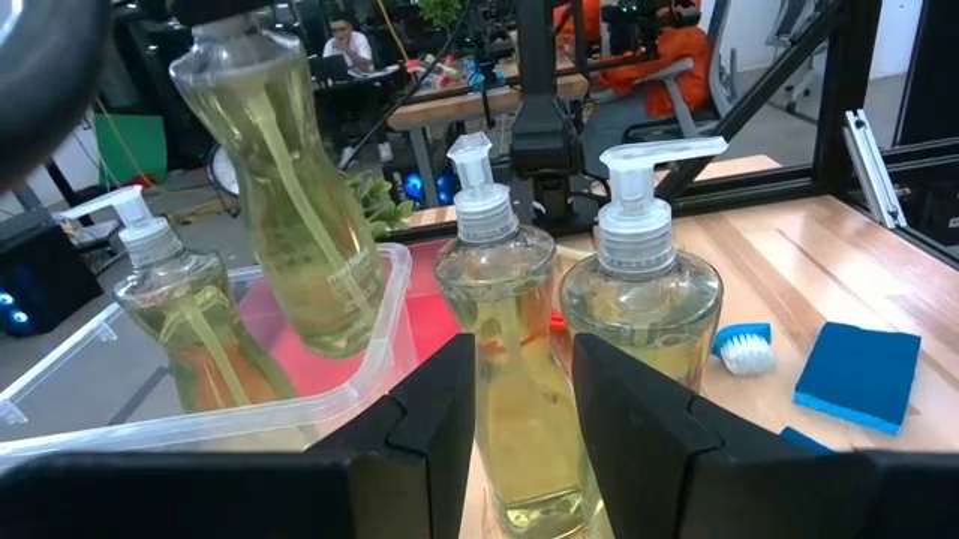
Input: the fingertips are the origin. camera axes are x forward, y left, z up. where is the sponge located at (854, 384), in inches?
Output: (9.3, -10.2, -2.4)
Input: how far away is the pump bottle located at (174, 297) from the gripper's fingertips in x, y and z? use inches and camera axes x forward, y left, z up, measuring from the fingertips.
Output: (6.3, 7.2, 0.2)
